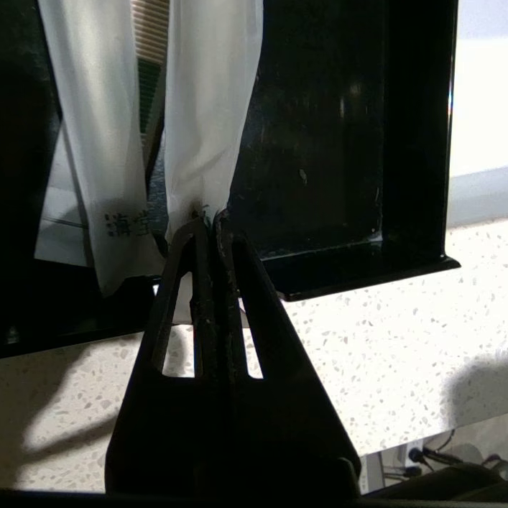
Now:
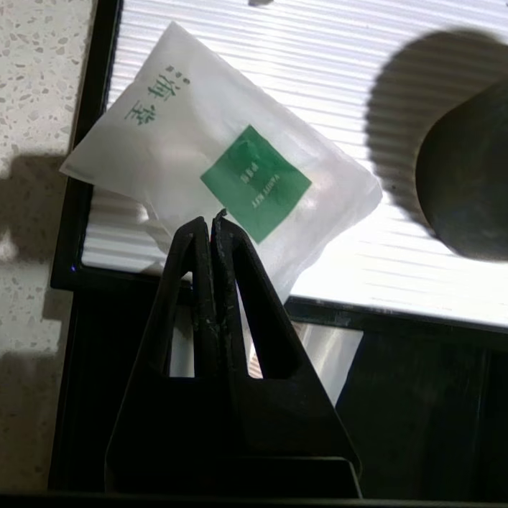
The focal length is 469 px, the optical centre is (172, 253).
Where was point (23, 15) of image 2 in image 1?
out of view
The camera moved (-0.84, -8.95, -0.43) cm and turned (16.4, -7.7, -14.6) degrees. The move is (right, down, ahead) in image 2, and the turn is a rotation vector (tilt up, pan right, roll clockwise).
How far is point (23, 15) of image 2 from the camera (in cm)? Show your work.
Same point in image 1: out of view, so can't triangulate
Depth ~ 23.4 cm
